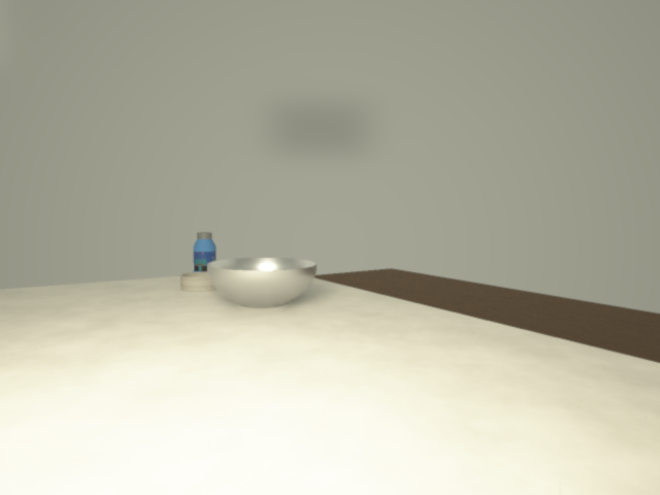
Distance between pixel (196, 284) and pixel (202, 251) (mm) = 155
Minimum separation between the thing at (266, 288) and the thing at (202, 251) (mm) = 192
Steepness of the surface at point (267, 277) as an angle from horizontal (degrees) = 82
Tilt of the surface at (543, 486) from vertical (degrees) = 90
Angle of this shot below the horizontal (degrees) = 5
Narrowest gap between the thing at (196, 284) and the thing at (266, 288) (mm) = 62
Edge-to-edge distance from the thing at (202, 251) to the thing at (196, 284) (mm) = 80
